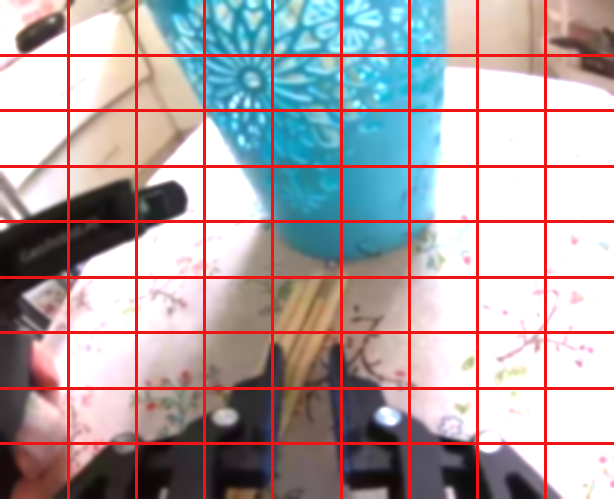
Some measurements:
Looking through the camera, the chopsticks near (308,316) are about 0.14 meters away.
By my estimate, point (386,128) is 0.11 meters from the camera.
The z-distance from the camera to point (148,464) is 0.06 meters.
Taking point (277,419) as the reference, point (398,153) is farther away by 0.03 meters.
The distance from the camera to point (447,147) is 0.21 meters.
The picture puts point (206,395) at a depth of 0.13 meters.
